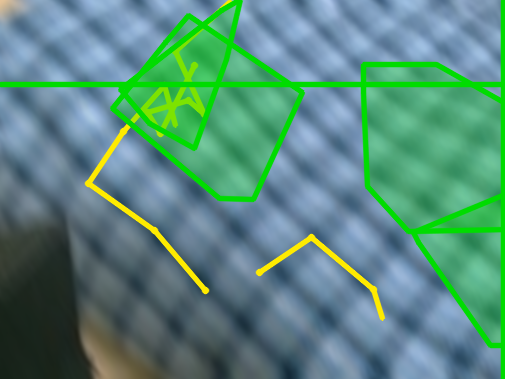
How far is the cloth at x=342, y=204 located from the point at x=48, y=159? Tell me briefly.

Roughly 0.059 m.

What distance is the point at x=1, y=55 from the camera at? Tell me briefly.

0.144 m.

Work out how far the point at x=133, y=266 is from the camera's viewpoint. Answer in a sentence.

The point at x=133, y=266 sits about 0.133 m away.

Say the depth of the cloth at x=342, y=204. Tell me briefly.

About 0.129 m.

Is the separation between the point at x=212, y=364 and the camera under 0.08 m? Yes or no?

no

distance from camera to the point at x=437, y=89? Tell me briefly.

Maybe 0.153 m.

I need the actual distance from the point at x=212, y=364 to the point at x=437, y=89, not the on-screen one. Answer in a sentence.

I'd say 0.078 m.

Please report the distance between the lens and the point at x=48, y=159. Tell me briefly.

0.139 m from the camera.

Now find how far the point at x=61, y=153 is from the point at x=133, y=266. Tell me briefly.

0.027 m

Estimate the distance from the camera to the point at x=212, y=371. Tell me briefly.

About 0.128 m.

